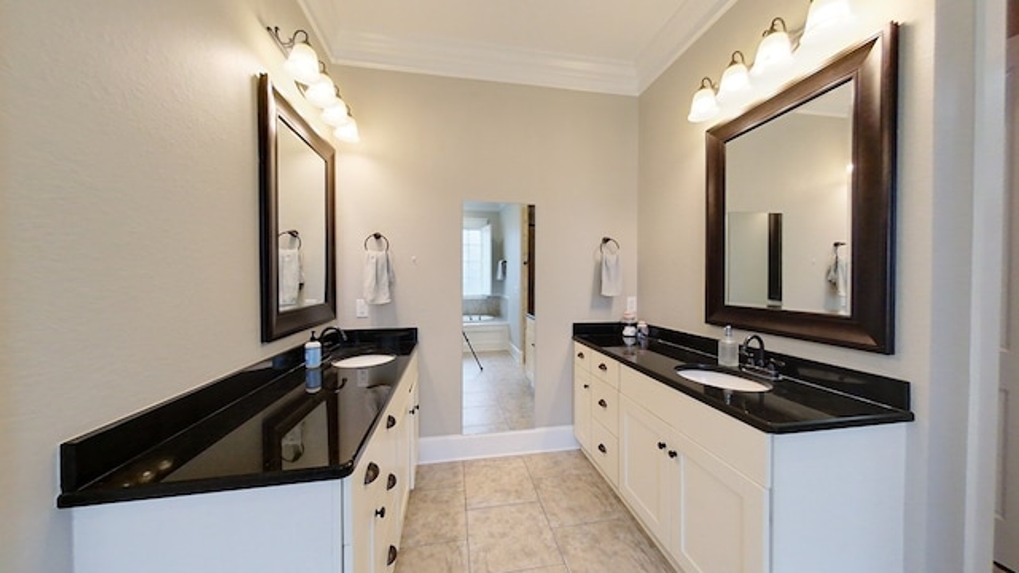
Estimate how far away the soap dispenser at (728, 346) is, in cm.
175.1
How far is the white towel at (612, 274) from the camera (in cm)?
261.7
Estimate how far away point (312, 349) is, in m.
1.752
